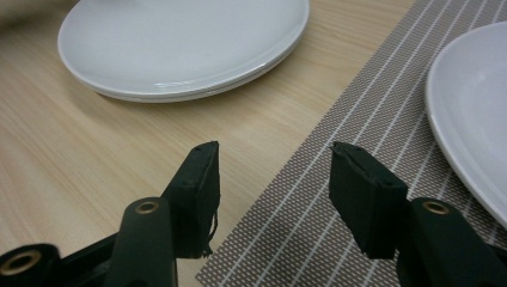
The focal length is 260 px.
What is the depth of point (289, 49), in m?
0.181
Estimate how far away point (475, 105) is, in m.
0.169
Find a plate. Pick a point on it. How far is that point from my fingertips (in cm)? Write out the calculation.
Where the fingertips would meet: pixel (273, 158), depth ≈ 11.2 cm
Plate: pixel (157, 50), depth ≈ 21.6 cm
Ahead = object depth - fingertip depth = 21.6 - 11.2 = 10.4 cm
Right of the fingertips ≈ -8.9 cm
Down from the fingertips ≈ -8.4 cm
Straight-line distance = √(ahead² + right² + down²) = √(10.4² + (-8.9)² + (-8.4)²) = 16.1 cm
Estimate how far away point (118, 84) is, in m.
0.175
